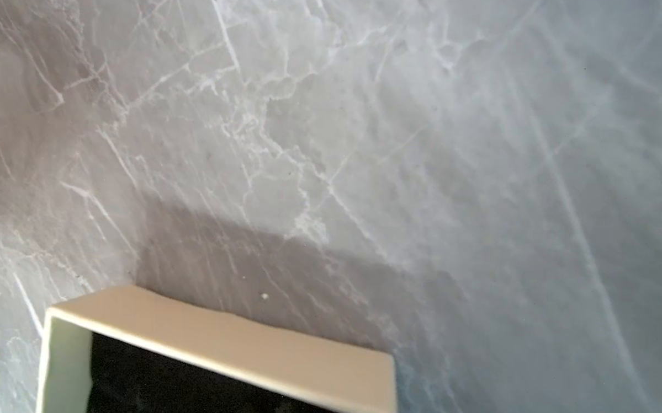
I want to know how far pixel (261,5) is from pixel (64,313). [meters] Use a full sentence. The distance separating pixel (261,5) and pixel (64,313) is roughly 0.096 meters.
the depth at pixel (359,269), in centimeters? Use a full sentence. In this image, the depth of pixel (359,269) is roughly 10.5 centimeters.
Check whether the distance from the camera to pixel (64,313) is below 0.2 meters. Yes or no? yes
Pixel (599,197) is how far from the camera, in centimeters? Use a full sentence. Pixel (599,197) lies at roughly 9.6 centimeters from the camera.
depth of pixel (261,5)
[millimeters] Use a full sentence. In camera coordinates, pixel (261,5) has a depth of 109 millimeters.
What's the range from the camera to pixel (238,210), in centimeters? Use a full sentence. In camera coordinates, pixel (238,210) has a depth of 11.0 centimeters.
